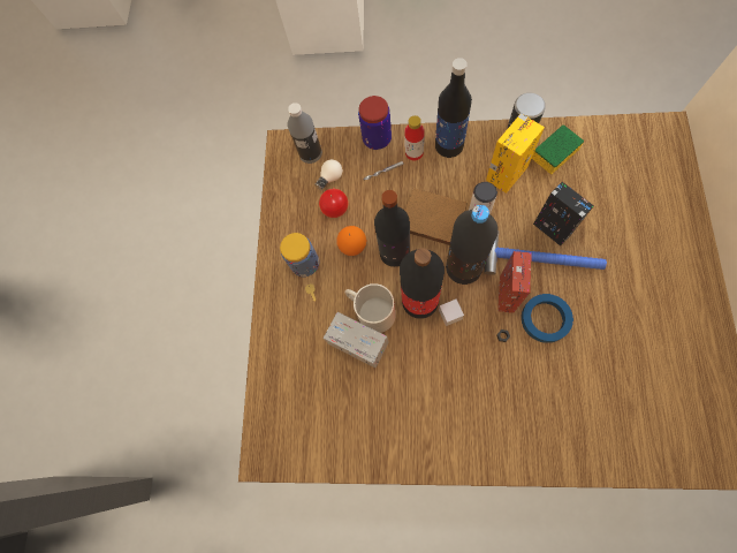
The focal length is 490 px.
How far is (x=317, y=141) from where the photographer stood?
1.27m

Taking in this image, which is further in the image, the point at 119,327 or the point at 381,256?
the point at 119,327

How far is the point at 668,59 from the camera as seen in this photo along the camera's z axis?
6.857ft

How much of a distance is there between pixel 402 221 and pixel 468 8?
5.662 feet

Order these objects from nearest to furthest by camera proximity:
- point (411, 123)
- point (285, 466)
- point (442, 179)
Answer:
point (285, 466) < point (411, 123) < point (442, 179)

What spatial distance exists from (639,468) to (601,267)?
1.444 feet

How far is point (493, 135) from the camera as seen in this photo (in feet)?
4.28

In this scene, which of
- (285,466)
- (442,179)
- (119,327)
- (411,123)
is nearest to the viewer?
(285,466)

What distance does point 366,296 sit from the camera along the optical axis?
3.794 feet

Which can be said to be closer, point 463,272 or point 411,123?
point 463,272

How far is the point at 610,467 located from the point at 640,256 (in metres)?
0.49

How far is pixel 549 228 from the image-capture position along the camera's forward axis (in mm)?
1170

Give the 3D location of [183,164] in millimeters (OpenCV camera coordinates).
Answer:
(-806, -489, 2135)

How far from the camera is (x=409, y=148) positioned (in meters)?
1.25

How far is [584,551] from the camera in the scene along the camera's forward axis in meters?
1.56

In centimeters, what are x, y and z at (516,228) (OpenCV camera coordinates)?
(36.7, -11.9, 121.6)

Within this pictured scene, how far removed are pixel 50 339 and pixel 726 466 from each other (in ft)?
7.24

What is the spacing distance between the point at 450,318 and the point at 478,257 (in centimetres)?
17.9

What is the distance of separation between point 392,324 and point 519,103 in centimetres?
62.4

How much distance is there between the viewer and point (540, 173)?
125.7 centimetres

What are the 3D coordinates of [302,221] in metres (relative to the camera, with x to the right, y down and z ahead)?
(-0.172, -0.142, 1.273)

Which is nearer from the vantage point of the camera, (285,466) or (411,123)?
(285,466)

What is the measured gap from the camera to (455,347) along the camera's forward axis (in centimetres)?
113.9
